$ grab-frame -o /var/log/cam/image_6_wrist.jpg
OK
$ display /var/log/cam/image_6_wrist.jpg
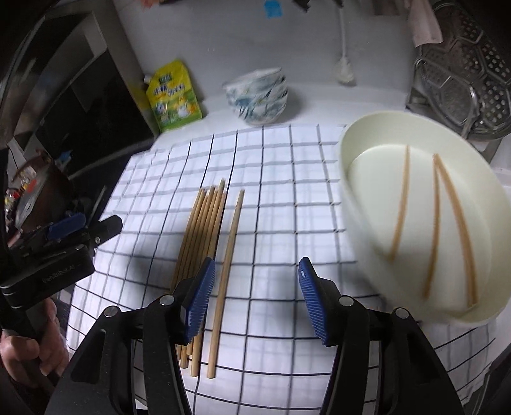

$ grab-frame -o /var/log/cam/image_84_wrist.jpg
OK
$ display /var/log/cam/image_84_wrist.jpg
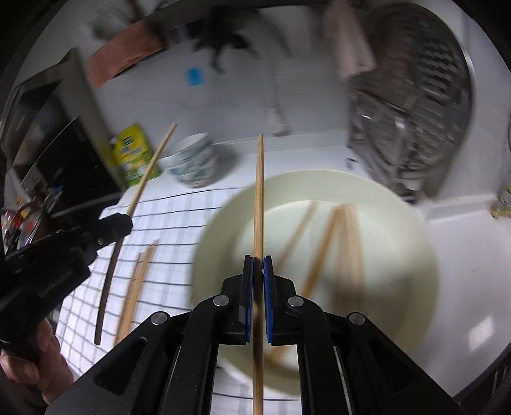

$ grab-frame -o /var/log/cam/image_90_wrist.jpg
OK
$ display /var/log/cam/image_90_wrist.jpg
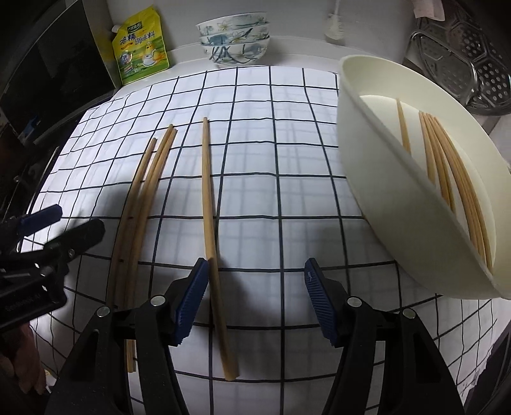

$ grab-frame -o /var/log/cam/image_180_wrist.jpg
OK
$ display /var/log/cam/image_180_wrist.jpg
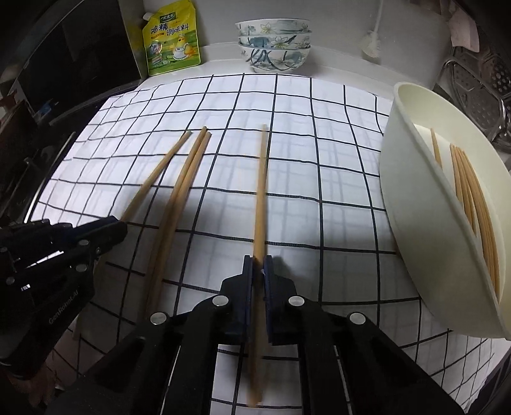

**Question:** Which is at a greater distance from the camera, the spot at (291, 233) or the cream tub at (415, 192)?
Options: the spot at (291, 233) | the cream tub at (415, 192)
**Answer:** the spot at (291, 233)

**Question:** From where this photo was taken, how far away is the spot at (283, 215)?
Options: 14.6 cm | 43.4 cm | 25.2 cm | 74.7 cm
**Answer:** 14.6 cm

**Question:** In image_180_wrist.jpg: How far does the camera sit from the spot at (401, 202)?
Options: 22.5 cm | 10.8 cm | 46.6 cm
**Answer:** 10.8 cm

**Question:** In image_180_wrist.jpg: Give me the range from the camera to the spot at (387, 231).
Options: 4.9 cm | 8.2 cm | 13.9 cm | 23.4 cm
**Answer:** 13.9 cm

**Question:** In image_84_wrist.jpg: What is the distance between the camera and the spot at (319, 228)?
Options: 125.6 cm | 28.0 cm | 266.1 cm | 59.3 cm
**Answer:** 28.0 cm

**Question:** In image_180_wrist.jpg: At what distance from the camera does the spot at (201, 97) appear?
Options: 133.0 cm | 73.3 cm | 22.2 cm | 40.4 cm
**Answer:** 22.2 cm

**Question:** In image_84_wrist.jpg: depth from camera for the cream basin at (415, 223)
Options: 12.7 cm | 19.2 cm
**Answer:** 19.2 cm

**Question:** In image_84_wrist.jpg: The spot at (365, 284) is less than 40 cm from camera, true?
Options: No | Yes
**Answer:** Yes

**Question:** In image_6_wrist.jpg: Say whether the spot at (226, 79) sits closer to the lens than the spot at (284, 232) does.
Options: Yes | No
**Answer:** No

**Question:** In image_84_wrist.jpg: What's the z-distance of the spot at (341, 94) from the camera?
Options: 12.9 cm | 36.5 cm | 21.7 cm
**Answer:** 36.5 cm

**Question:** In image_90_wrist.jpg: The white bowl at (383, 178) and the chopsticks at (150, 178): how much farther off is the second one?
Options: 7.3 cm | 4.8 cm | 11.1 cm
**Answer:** 7.3 cm

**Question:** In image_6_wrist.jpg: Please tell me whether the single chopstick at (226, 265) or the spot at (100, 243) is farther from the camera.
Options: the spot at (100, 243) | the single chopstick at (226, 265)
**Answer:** the single chopstick at (226, 265)

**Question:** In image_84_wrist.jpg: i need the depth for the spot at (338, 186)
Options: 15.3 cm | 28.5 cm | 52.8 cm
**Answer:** 28.5 cm

